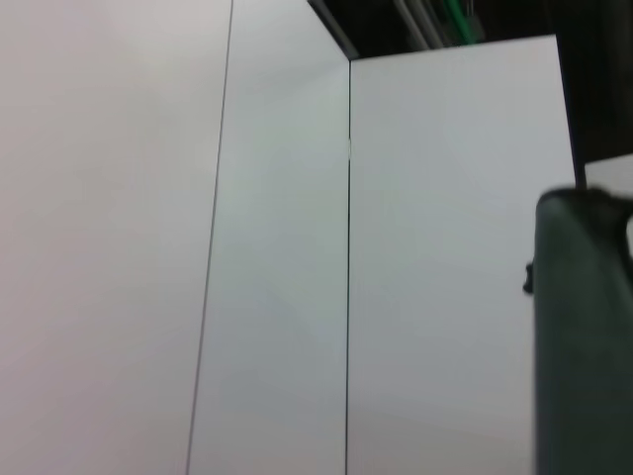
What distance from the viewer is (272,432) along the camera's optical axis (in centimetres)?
78.4

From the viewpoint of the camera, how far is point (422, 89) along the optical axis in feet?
3.82

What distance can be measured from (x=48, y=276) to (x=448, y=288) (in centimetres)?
68.8

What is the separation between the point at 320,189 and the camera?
3.361 ft

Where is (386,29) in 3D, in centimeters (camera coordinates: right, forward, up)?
(34.3, 273.3, 95.3)

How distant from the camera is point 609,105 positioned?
9.842 ft

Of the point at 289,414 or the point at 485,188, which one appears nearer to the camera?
the point at 289,414

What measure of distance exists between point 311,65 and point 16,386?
0.76m

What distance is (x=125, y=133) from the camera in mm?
616

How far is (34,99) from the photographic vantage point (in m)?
0.52

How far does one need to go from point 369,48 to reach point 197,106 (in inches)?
84.93

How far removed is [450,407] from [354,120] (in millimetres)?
566

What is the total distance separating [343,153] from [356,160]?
32 mm

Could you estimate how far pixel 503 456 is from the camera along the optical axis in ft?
3.00

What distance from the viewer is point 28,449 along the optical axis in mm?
467

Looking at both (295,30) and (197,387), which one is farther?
(295,30)

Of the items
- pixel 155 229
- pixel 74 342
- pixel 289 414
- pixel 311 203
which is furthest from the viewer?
pixel 311 203

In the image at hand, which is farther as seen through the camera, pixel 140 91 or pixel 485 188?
pixel 485 188

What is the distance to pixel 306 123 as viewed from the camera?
1009 mm

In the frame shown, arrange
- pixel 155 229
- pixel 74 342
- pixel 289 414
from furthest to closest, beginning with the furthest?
pixel 289 414 > pixel 155 229 > pixel 74 342

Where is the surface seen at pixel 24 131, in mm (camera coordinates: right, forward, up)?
(-237, 506, 91)

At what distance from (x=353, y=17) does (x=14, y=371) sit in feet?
8.10

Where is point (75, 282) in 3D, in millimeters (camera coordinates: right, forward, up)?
(-205, 531, -37)
